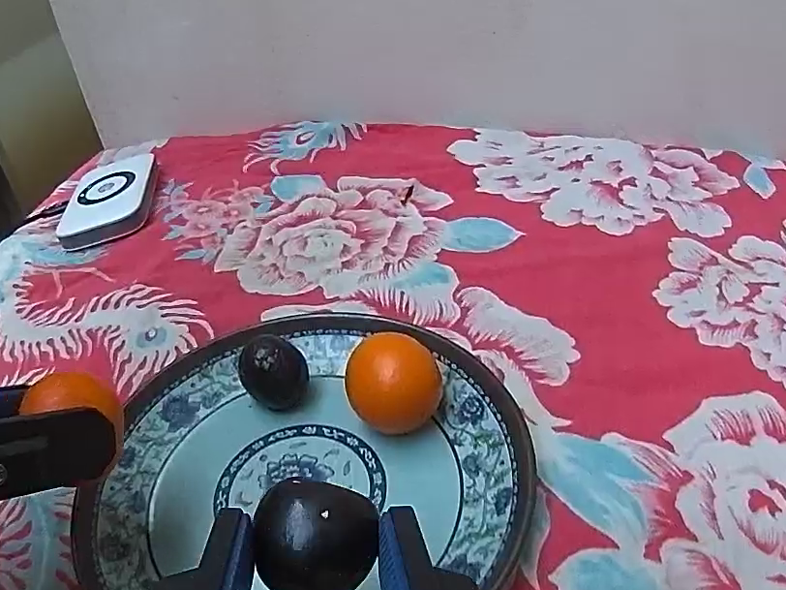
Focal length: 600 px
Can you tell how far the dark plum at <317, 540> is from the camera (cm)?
11.7 centimetres

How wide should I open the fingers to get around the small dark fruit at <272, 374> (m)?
0.025 metres

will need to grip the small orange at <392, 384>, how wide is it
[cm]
3.1 centimetres

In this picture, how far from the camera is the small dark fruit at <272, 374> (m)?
0.206 metres

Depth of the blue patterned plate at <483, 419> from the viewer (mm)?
188 millimetres

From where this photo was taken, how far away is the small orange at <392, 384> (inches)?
7.3 inches

